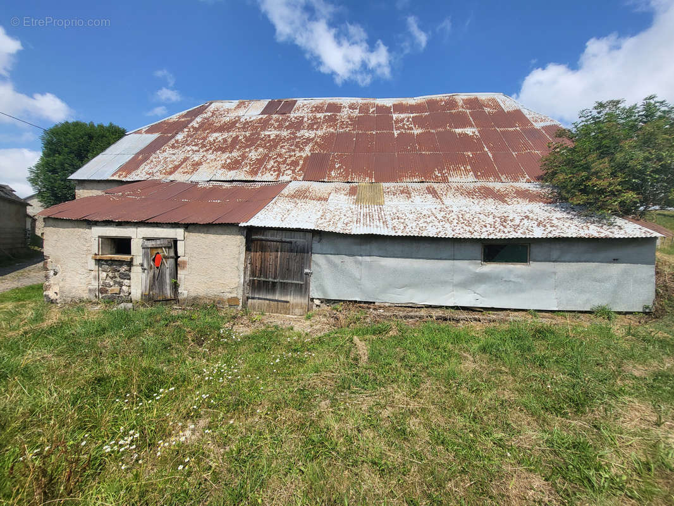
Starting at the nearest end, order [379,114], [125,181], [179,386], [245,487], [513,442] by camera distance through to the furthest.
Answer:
[245,487], [513,442], [179,386], [125,181], [379,114]

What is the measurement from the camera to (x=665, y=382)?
3596 mm

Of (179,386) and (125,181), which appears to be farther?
(125,181)

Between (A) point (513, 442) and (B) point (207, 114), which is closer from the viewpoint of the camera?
(A) point (513, 442)

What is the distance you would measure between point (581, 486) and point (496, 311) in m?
4.40

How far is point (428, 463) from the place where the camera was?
98.8 inches

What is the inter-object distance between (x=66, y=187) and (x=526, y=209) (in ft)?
95.0

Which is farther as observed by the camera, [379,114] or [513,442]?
[379,114]

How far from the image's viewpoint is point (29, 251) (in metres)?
15.0

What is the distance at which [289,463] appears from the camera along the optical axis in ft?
8.32

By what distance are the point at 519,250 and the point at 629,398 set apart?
3.75 m

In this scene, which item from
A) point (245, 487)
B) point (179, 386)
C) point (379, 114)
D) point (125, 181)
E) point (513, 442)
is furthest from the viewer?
point (379, 114)

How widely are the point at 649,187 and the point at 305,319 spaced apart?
30.2 feet

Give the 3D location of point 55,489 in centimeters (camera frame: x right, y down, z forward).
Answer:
(-252, 212, 218)

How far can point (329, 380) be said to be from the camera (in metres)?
3.81

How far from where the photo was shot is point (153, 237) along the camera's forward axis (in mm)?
6824

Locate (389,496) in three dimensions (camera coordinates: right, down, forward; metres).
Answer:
(0.49, 2.26, 2.26)

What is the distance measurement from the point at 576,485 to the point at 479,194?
6.77 meters

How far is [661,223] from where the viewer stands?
49.1 feet

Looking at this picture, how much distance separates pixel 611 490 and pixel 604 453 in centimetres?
36

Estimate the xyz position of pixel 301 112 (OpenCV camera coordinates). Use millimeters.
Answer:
(-1809, -7252, 12539)

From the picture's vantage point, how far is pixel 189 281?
6.86 metres

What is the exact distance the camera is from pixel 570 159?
265 inches
